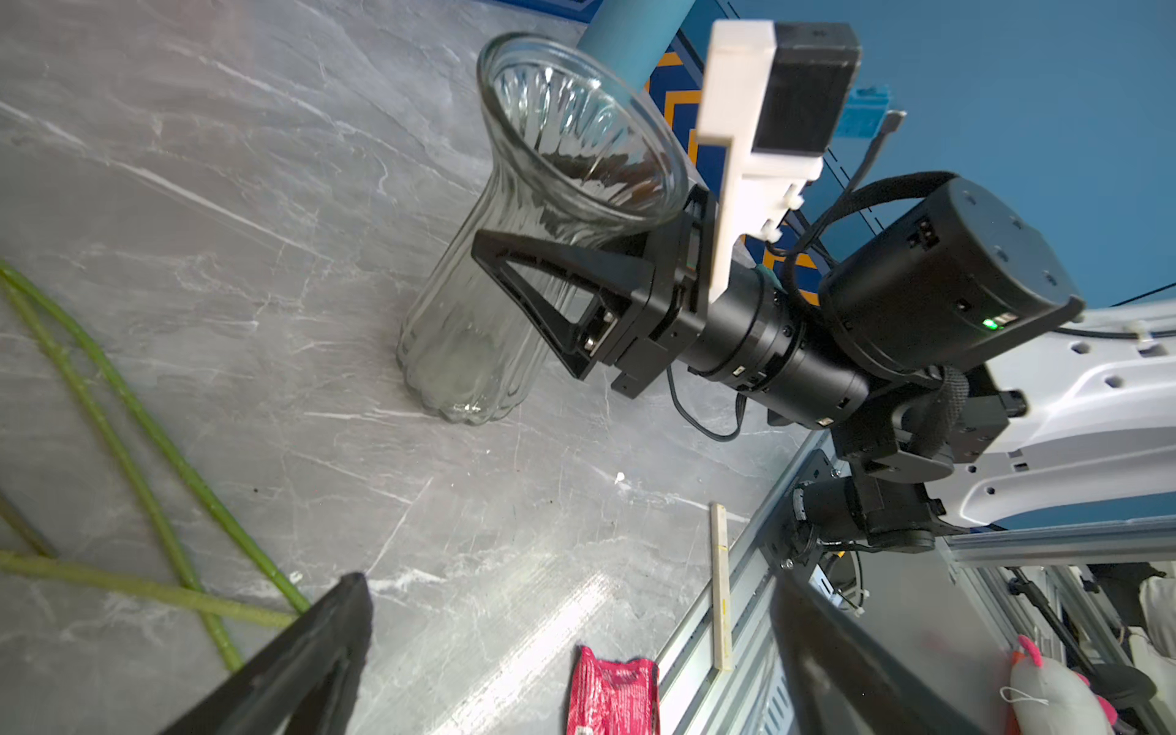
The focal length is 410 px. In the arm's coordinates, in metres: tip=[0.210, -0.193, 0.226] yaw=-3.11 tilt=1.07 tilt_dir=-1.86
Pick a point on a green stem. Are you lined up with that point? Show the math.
Green stem: at (190, 476)
Going straight down, the gripper lands at: (396, 611)
Error right in the picture ≈ -0.120 m
Error up in the picture ≈ 0.061 m
Picture right, in the arm's axes = (cos(yaw), sin(yaw)) = (cos(-3.11), sin(-3.11)) = (-1.000, -0.032)
Picture up, in the arm's axes = (-sin(yaw), cos(yaw)) = (0.032, -1.000)
Move = error right · picture right + error up · picture up = -0.120 · (-1.000, -0.032) + 0.061 · (0.032, -1.000) = (0.122, -0.057) m
Goal = tip + move = (0.210, -0.193) + (0.122, -0.057) = (0.332, -0.250) m
Distance to move = √(0.122² + (-0.057)²) = 0.135 m
Lined up (within 0.02 m)? 0.135 ≥ 0.02, so no
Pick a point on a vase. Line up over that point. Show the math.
Vase: at (549, 190)
Going straight down, the gripper lands at: (396, 611)
Error right in the picture ≈ -0.001 m
Error up in the picture ≈ 0.143 m
Picture right, in the arm's axes = (cos(yaw), sin(yaw)) = (cos(-3.11), sin(-3.11)) = (-1.000, -0.032)
Picture up, in the arm's axes = (-sin(yaw), cos(yaw)) = (0.032, -1.000)
Move = error right · picture right + error up · picture up = -0.001 · (-1.000, -0.032) + 0.143 · (0.032, -1.000) = (0.006, -0.143) m
Goal = tip + move = (0.210, -0.193) + (0.006, -0.143) = (0.216, -0.336) m
Distance to move = √(0.006² + (-0.143)²) = 0.143 m
Already lined up (within 0.02 m)? 0.143 ≥ 0.02, so no
